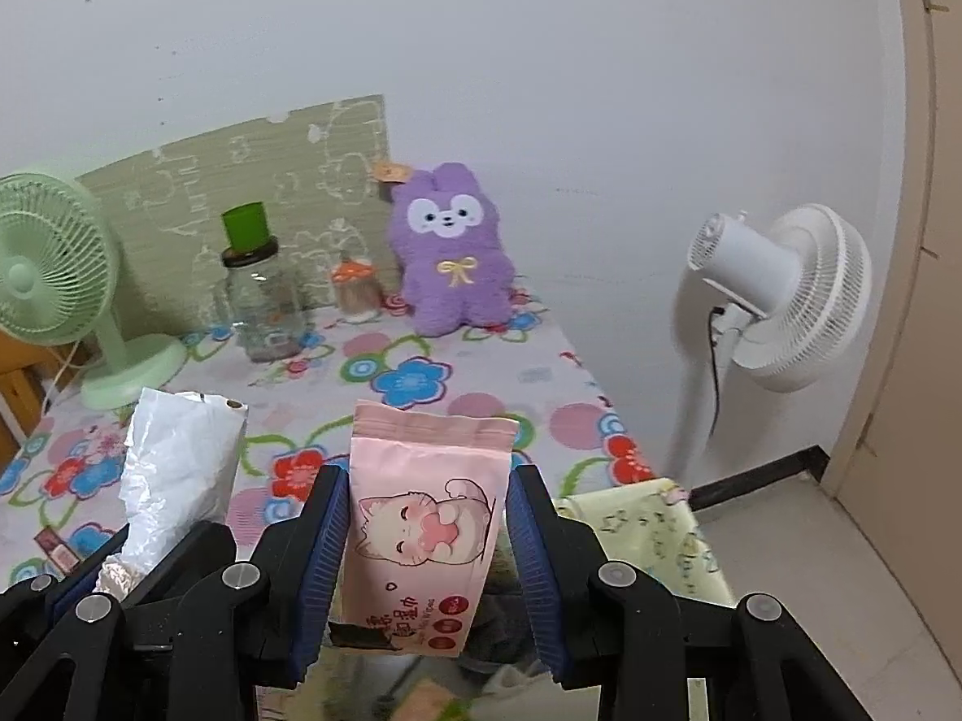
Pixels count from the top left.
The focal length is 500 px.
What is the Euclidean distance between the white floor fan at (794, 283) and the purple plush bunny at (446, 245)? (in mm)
Approx. 484 mm.

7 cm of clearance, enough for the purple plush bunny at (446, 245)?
No.

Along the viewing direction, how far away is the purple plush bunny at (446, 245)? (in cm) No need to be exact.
Approx. 57 cm.

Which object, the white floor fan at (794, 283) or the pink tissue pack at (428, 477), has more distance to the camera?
The white floor fan.

